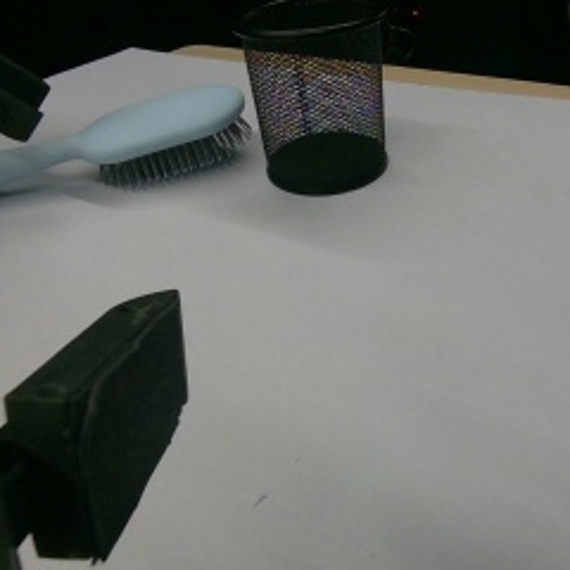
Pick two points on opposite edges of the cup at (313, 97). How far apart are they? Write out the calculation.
True size: about 7.6 cm
Endpoints: (252, 97), (381, 97)
Size in pixels = 381 - 252 = 129 px
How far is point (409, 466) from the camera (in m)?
0.18
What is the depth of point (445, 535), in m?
0.16
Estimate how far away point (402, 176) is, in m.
0.34
